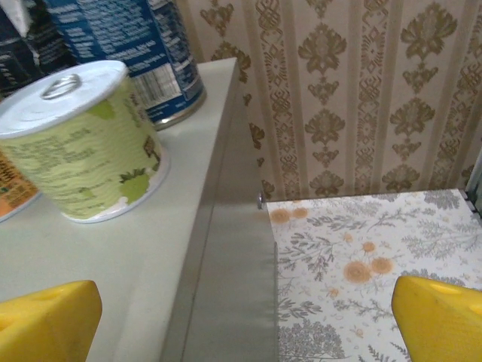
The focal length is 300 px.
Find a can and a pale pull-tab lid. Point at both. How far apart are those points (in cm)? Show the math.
Can: at (77, 132), depth ~ 13.3 cm
Pale pull-tab lid: at (64, 86), depth ~ 16.2 cm
Gap across the image ~ 3.9 cm
Depth gap = 16.2 - 13.3 = 2.9 cm
Straight-line distance = sqrt(gap across the image**2 + depth gap**2) = sqrt(3.9**2 + 2.9**2) = 4.9 cm
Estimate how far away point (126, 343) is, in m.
0.110
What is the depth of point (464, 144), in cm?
51.2
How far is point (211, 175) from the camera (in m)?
0.182
